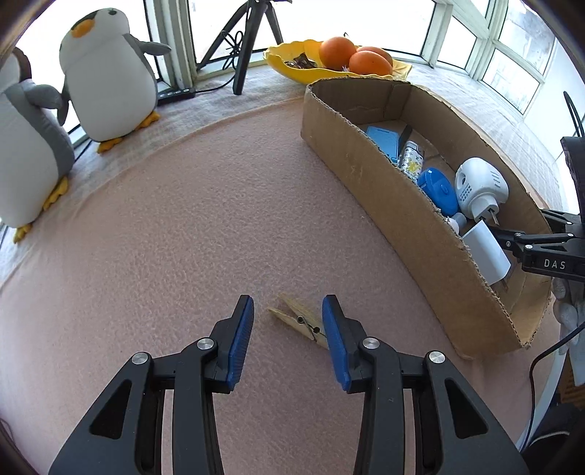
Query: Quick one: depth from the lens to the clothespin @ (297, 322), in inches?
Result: 5.3 inches
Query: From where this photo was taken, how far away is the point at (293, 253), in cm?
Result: 15.6 centimeters
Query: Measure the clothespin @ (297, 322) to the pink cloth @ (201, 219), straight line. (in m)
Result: 0.105 meters
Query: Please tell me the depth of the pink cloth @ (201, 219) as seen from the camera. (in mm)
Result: 166 millimeters
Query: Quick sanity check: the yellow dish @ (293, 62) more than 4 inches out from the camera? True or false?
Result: true
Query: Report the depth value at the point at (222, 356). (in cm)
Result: 6.8 centimeters
